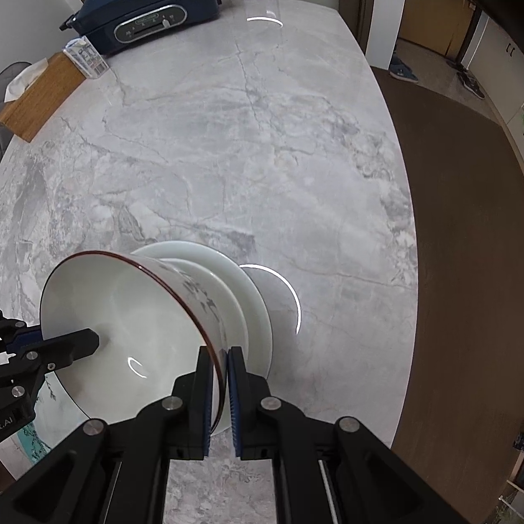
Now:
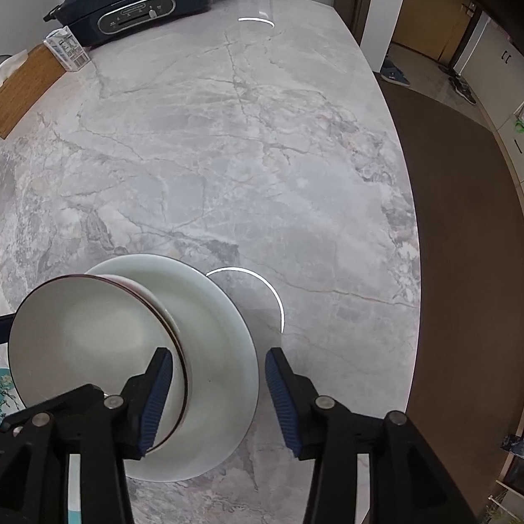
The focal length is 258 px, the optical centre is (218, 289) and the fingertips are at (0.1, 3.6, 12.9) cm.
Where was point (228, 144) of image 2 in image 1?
[243, 147]
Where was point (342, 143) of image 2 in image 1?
[345, 144]
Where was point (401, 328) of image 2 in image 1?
[400, 307]
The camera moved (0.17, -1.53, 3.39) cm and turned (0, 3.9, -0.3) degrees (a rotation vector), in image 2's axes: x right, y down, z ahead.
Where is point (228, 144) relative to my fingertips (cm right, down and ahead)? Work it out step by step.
In image 1: (243, 147)
Lens distortion: too large to triangulate
Depth ≈ 23.2 cm
Right of the camera ≈ 1.0 cm
Down from the camera ≈ -14.8 cm
Offset = (right, down, depth) - fingertips = (1.0, -14.8, 23.2) - (0.1, 3.6, 12.9) = (0.9, -18.4, 10.3) cm
Between the fingers? no
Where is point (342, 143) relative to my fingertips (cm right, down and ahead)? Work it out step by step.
In image 1: (345, 144)
Lens distortion: too large to triangulate
Depth ≈ 21.6 cm
Right of the camera ≈ 13.1 cm
Down from the camera ≈ -15.4 cm
Offset = (right, down, depth) - fingertips = (13.1, -15.4, 21.6) - (0.1, 3.6, 12.9) = (13.0, -19.0, 8.7) cm
Between the fingers? no
